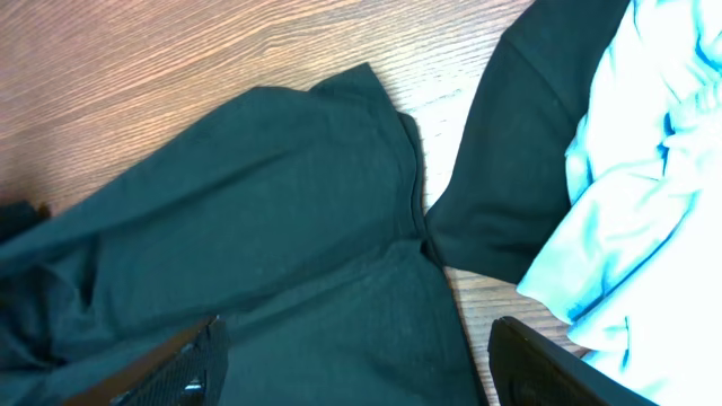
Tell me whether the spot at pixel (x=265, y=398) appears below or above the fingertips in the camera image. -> Below
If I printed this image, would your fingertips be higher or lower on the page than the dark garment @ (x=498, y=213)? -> Lower
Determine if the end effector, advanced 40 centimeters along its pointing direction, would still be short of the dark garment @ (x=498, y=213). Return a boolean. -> False
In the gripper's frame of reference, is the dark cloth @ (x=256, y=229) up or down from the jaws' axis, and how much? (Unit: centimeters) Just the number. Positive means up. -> -8.7
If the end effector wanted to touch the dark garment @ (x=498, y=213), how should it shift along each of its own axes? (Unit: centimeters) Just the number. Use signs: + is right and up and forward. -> (10.0, -4.6, 16.4)
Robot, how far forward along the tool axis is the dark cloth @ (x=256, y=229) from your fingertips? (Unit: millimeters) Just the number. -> 214
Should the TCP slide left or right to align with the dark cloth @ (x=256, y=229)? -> left
